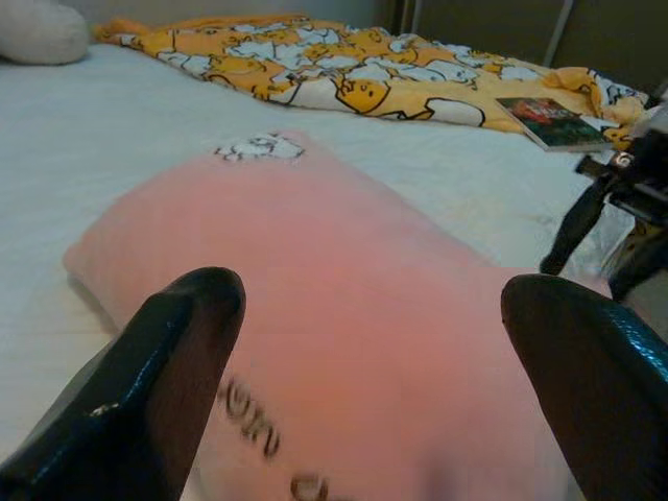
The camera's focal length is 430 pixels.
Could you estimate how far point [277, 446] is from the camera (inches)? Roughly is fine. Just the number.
7
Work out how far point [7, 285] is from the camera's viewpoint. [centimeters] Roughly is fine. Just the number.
37
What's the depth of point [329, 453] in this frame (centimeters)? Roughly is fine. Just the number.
18
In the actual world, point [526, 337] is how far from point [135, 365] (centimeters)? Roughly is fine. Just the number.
8
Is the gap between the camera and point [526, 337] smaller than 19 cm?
Yes
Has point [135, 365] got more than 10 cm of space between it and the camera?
No
